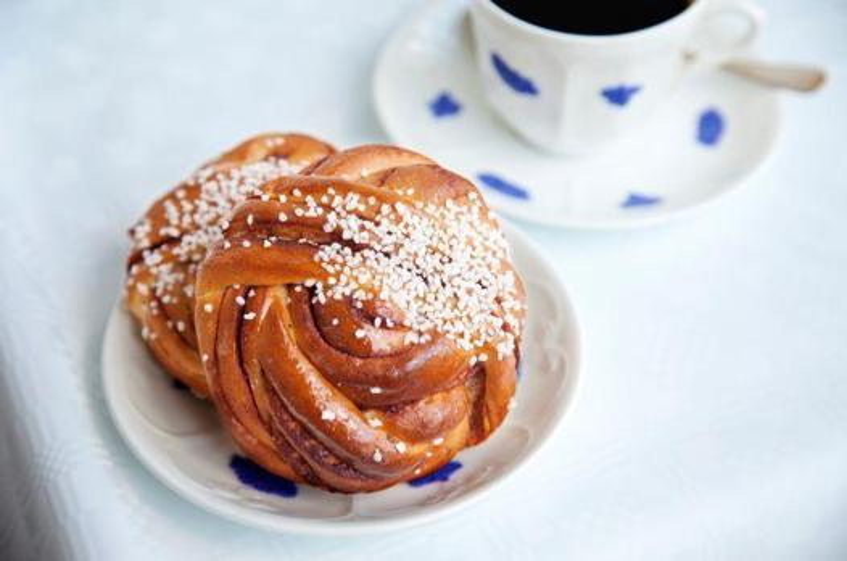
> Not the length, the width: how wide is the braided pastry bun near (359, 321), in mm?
Somewhere near 105 millimeters.
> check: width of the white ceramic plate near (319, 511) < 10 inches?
Yes.
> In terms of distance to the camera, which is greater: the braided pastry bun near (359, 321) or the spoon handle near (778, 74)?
It would be the spoon handle.
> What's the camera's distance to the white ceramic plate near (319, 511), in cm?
Its depth is about 50.6 centimeters.
